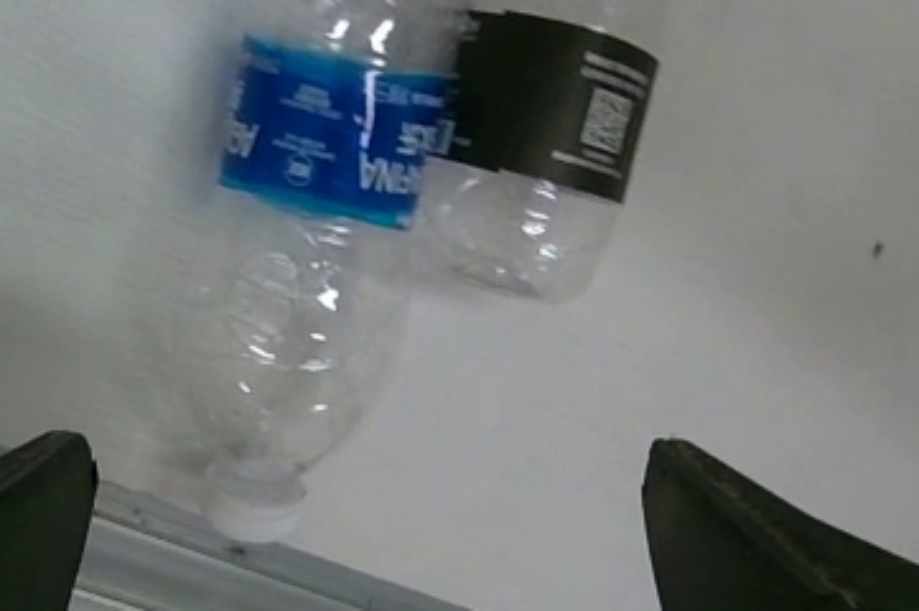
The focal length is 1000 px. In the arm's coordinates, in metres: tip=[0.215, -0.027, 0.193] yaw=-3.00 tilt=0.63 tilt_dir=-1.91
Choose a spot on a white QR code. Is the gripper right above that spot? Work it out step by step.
White QR code: pixel (607, 126)
Going straight down, the gripper lands at: (201, 214)
Error right in the image ≈ 0.105 m
Error up in the image ≈ 0.032 m
Image right, in the arm's axes = (cos(yaw), sin(yaw)) = (cos(-3.00), sin(-3.00)) = (-0.990, -0.141)
Image up, in the arm's axes = (-sin(yaw), cos(yaw)) = (0.141, -0.990)
Move = error right * image right + error up * image up = 0.105 * (-0.990, -0.141) + 0.032 * (0.141, -0.990) = (-0.099, -0.046) m
Target = tip + move = (0.215, -0.027) + (-0.099, -0.046) = (0.116, -0.073) m
Length of the move = sqrt((-0.099)^2 + (-0.046)^2) = 0.109 m
Lined up (within 0.02 m)? 0.109 >= 0.02, so no
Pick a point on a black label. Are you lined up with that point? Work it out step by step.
Black label: pixel (551, 105)
Going straight down, the gripper lands at: (201, 214)
Error right in the image ≈ 0.088 m
Error up in the image ≈ 0.037 m
Image right, in the arm's axes = (cos(yaw), sin(yaw)) = (cos(-3.00), sin(-3.00)) = (-0.990, -0.141)
Image up, in the arm's axes = (-sin(yaw), cos(yaw)) = (0.141, -0.990)
Move = error right * image right + error up * image up = 0.088 * (-0.990, -0.141) + 0.037 * (0.141, -0.990) = (-0.082, -0.049) m
Target = tip + move = (0.215, -0.027) + (-0.082, -0.049) = (0.133, -0.076) m
Length of the move = sqrt((-0.082)^2 + (-0.049)^2) = 0.096 m
Lined up (within 0.02 m)? 0.096 >= 0.02, so no
